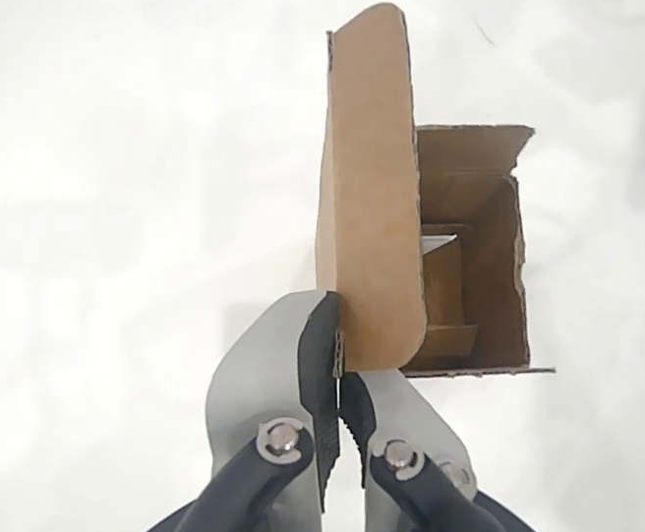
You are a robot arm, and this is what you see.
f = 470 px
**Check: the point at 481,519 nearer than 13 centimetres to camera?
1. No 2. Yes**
2

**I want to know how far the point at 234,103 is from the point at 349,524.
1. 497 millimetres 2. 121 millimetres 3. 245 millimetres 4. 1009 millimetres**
3

